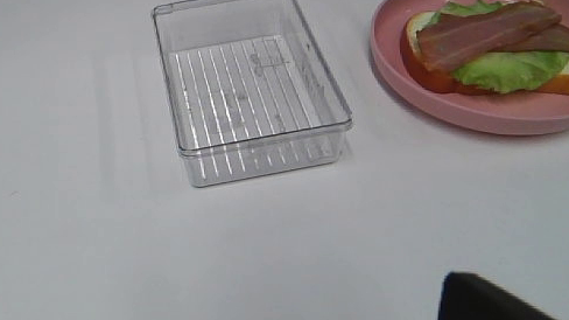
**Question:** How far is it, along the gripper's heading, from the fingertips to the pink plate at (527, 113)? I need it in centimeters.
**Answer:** 35.3 cm

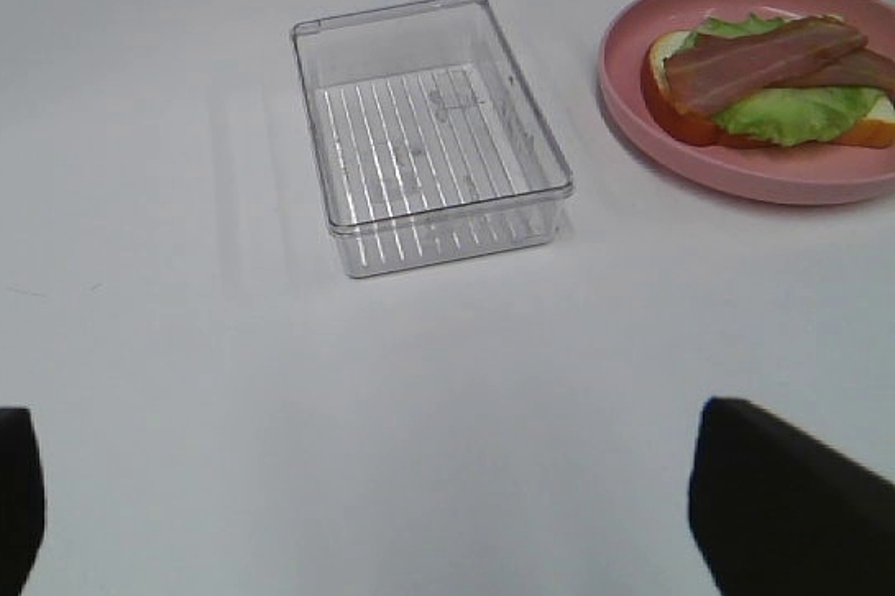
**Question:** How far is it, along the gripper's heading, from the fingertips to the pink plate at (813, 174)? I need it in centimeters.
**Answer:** 35.3 cm

